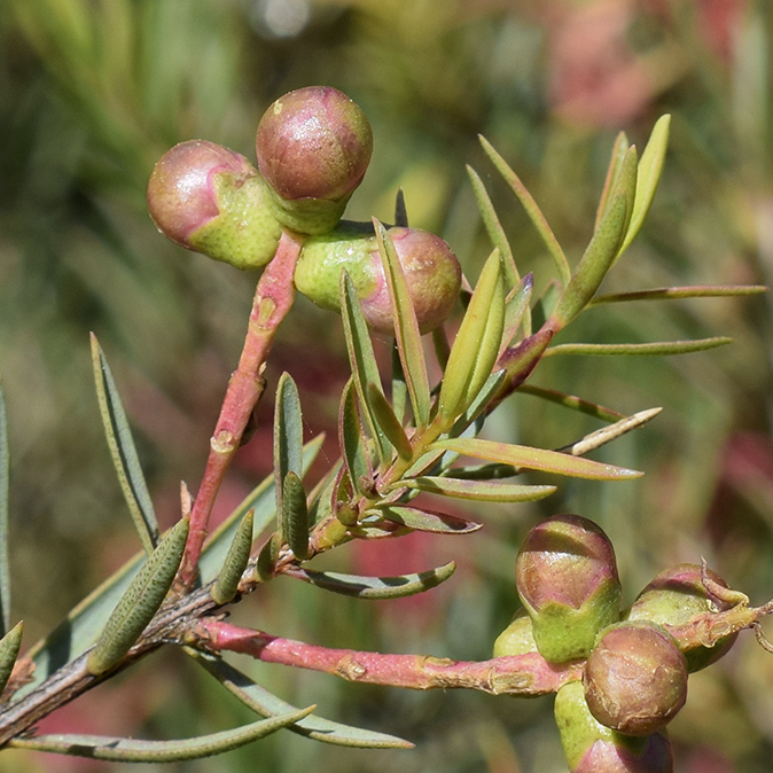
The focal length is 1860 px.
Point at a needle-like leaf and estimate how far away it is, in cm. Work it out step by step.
Location: (159, 747)
Endpoints: (15, 747), (313, 708)
Size in the image = √((313 - 15)² + (747 - 708)²) = 301 px
Physical size ≈ 1.8 cm
Depth = focal length × physical size / size in the image = 1860 × 1.8 / 301 = 11.1 cm
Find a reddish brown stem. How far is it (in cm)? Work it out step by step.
Location: (241, 395)
Endpoints: (180, 591), (293, 234)
Size in the image = √((293 - 180)² + (591 - 234)²) = 374 px
Physical size ≈ 2.3 cm
Depth = focal length × physical size / size in the image = 1860 × 2.3 / 374 = 11.4 cm
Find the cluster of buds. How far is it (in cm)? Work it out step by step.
Location: (301, 208)
Endpoints: (176, 147), (458, 288)
Size in the image = √((458 - 176)² + (288 - 147)²) = 315 px
Physical size ≈ 1.9 cm
Depth = focal length × physical size / size in the image = 1860 × 1.9 / 315 = 11.2 cm
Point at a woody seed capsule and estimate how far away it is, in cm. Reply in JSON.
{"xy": [371, 278], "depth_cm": 11.0}
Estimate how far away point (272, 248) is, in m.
0.11
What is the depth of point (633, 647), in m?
0.10
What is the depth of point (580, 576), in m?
0.10
